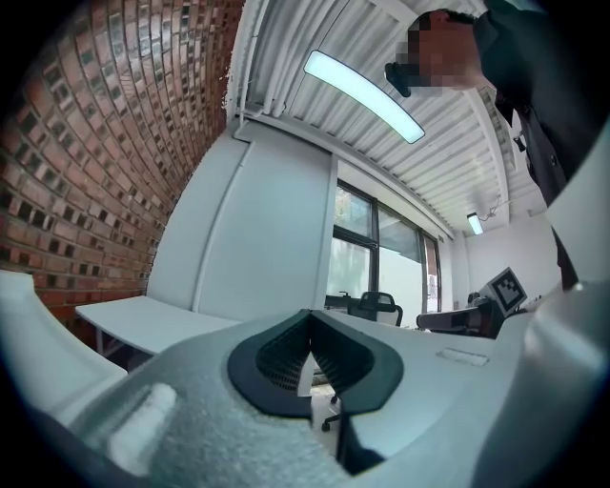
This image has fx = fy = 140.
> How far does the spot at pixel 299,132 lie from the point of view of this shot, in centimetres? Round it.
147
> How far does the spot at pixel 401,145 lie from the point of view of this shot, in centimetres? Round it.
153
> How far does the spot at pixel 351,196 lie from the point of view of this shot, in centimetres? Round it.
210
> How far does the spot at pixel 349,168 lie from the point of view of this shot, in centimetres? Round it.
180
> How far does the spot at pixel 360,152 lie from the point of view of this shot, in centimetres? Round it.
181
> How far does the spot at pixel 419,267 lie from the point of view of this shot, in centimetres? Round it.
254
